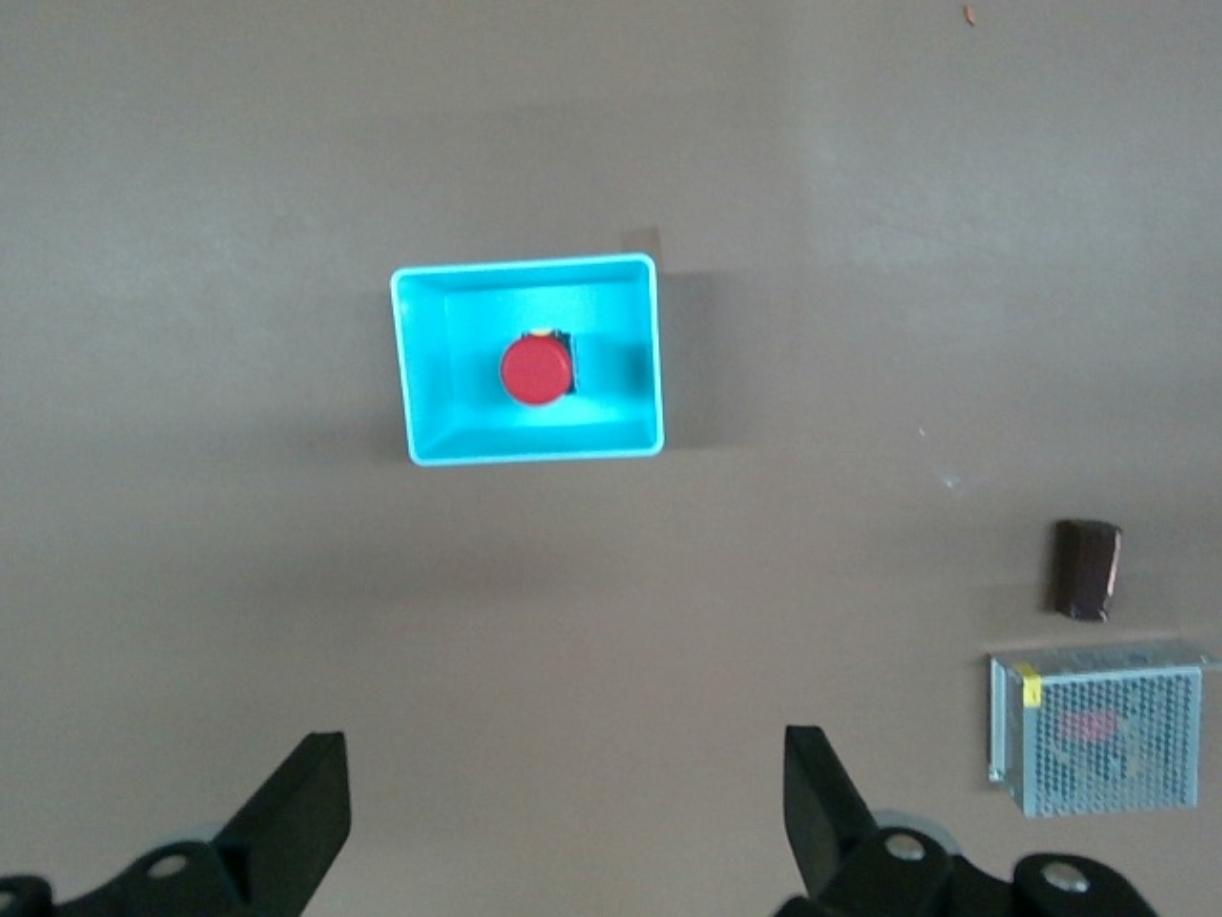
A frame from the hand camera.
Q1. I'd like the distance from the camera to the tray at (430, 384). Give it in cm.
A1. 44.4

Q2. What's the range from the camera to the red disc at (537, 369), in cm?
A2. 39.4

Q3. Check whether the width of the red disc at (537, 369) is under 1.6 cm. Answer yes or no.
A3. no

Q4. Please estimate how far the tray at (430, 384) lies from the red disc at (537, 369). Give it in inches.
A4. 3.4

